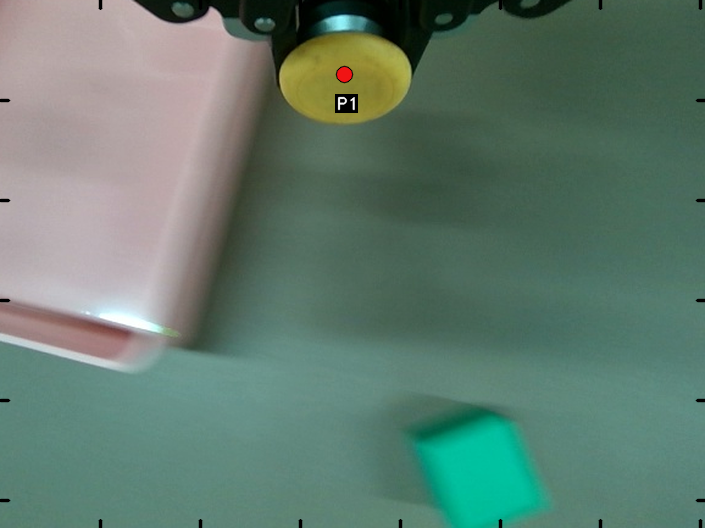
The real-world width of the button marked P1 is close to 39 mm.
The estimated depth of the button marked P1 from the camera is 130 mm.
